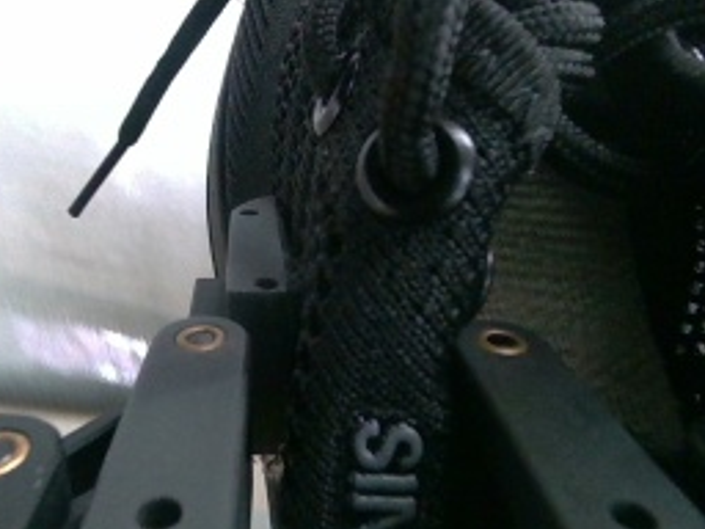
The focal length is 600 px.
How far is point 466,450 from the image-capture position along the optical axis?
0.075 meters

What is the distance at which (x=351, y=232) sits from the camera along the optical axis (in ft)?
0.250

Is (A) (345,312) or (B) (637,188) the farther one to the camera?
(B) (637,188)

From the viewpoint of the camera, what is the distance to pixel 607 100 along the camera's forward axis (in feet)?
0.337

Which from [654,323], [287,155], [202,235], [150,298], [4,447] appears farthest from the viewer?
[202,235]

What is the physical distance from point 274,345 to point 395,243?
0.082 feet

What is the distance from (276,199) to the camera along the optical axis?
0.368ft

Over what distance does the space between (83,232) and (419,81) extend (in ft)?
1.301

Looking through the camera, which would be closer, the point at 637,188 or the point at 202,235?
the point at 637,188

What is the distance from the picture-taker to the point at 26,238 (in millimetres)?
368

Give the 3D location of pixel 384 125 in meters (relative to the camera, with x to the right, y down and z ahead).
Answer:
(0.003, -0.016, 0.071)

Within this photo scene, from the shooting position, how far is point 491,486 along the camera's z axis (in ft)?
0.223

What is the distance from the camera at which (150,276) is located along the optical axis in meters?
0.441

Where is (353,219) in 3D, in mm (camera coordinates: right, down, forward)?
(0, -6, 76)

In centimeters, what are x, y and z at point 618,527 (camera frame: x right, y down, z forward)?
(2.3, 2.3, 5.5)

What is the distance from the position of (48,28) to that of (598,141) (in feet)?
1.787

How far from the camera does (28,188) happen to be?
39.0 cm

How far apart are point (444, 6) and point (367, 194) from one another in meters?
0.023

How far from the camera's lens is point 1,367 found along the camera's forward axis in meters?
0.308

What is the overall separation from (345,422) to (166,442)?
0.024 m

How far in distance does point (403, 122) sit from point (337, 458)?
0.136 ft

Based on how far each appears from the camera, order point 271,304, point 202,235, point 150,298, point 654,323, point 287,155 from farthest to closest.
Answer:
1. point 202,235
2. point 150,298
3. point 654,323
4. point 287,155
5. point 271,304

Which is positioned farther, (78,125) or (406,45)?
(78,125)
